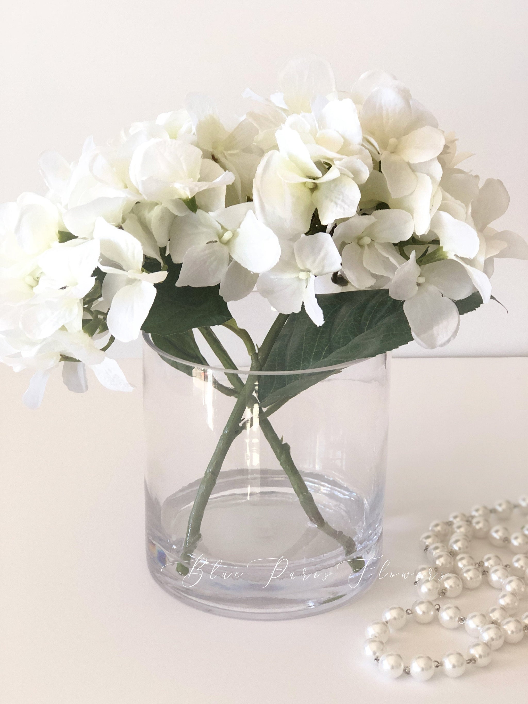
Operator: How much is the width of the clear glass vase at (264,486) (centimetres)? Format: JSON
Robot: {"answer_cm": 13.2}
Operator: Report the longest visible dimension of the crossed stem at (271,439). Use centimetres. Format: JSON
Robot: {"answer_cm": 13.9}
Operator: what length is the white hydrangea flower at (124,281)
Use centimetres. Format: JSON
Robot: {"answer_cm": 4.8}
Operator: distance the clear glass vase at (264,486) and the green leaf at (337,338)
Use centimetres. Format: JSON
Robot: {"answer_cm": 9.1}
